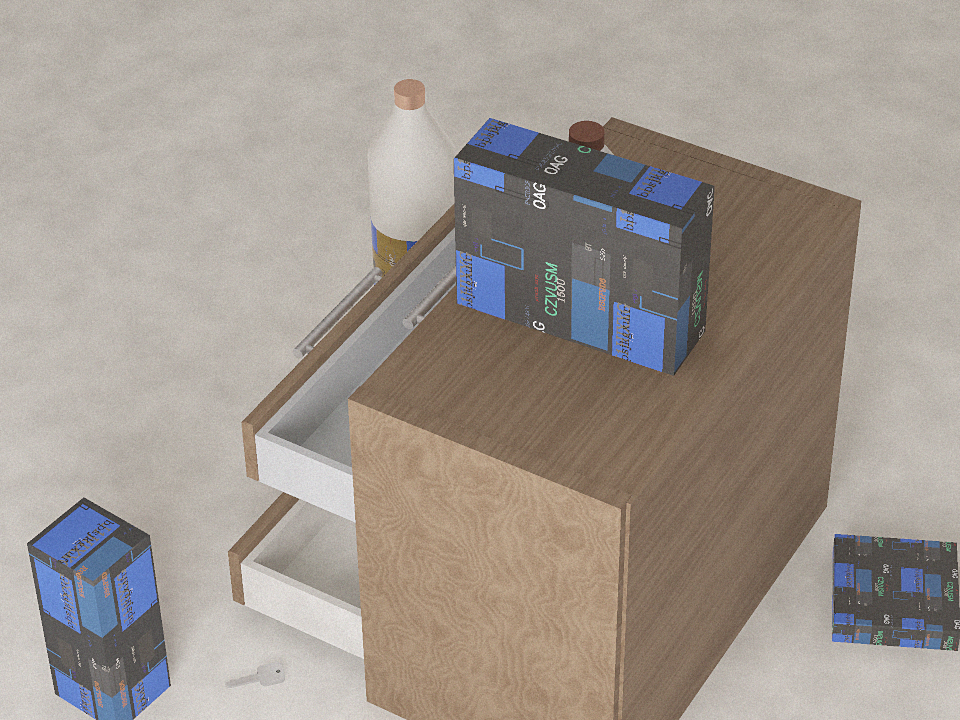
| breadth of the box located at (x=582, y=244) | 0.21 m. |
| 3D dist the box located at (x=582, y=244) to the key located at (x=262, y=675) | 0.55 m. |
